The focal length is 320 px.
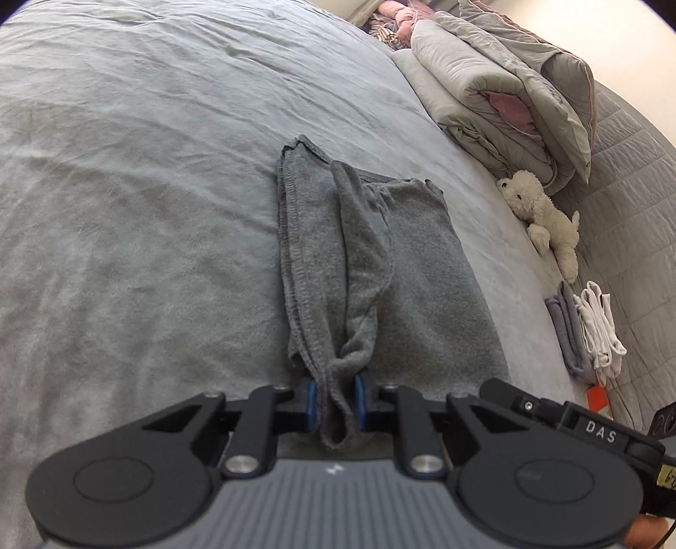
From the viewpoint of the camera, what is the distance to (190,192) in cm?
17.0

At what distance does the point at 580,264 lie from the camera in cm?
69.9

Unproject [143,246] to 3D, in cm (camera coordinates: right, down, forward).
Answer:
(-9.6, -2.6, 13.8)

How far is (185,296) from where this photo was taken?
0.141 m

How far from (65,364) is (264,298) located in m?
0.108

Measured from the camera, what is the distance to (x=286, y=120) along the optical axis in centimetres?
27.3

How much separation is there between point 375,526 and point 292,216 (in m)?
0.171

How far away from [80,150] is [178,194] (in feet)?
0.261

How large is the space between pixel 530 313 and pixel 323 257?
39.9 centimetres

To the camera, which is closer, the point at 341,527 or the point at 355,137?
the point at 341,527

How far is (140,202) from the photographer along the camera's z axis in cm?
14.7

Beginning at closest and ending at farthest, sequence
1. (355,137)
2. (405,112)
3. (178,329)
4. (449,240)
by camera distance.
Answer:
(178,329) < (449,240) < (355,137) < (405,112)

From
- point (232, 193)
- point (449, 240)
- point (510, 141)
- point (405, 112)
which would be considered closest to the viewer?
point (232, 193)

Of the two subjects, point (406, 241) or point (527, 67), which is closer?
point (406, 241)

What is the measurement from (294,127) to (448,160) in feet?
1.171

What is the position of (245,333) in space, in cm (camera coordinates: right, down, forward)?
(-4.4, 1.8, 15.1)

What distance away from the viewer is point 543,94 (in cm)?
48.0

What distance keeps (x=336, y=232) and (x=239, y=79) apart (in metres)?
0.231

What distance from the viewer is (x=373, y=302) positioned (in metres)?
0.164

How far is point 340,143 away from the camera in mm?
310

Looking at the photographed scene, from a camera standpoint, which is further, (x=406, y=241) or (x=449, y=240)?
(x=449, y=240)

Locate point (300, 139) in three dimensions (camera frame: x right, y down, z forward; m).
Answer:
(-0.026, -0.124, 0.226)

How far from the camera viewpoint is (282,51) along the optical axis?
378mm
